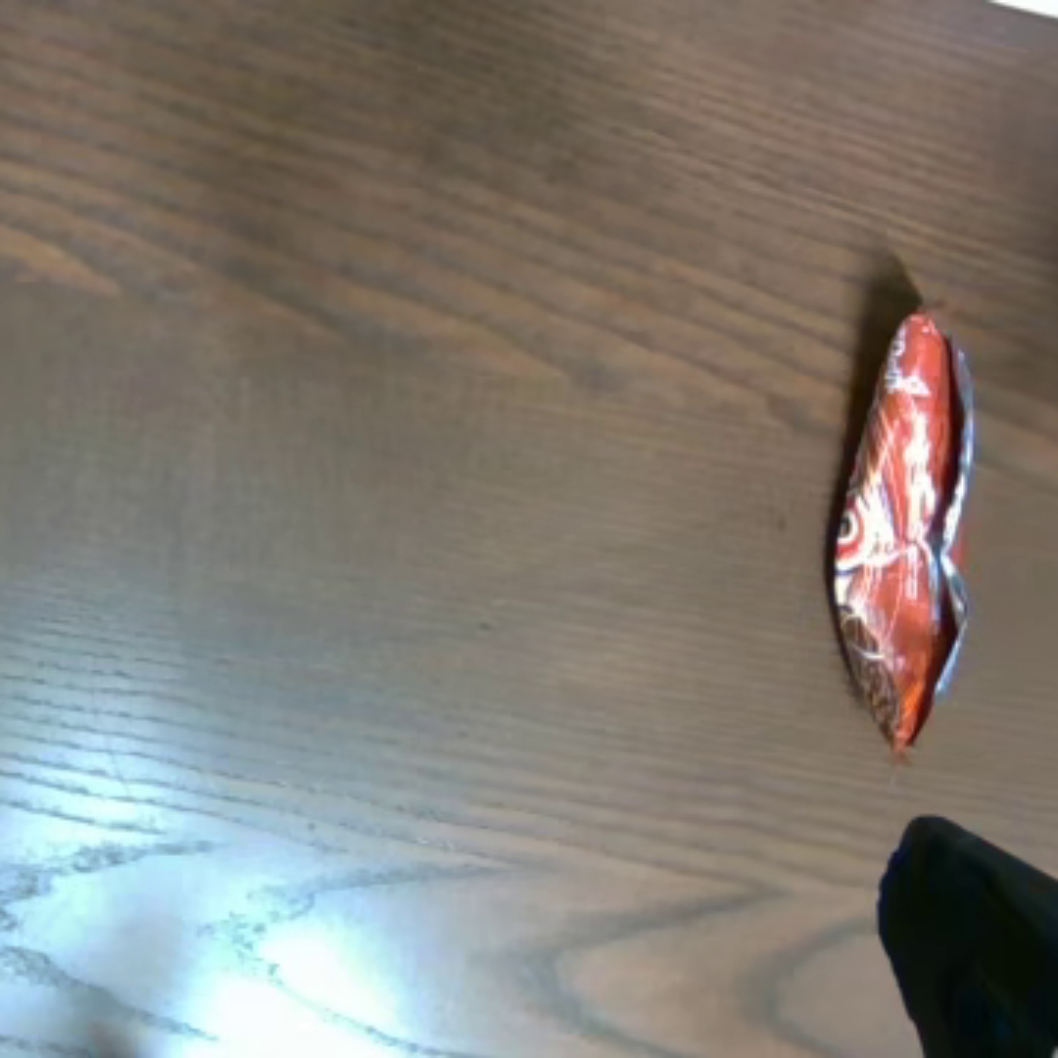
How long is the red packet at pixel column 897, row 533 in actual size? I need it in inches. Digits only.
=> 6.8
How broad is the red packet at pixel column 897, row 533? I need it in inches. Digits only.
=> 1.7
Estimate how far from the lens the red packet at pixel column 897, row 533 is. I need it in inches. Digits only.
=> 14.3
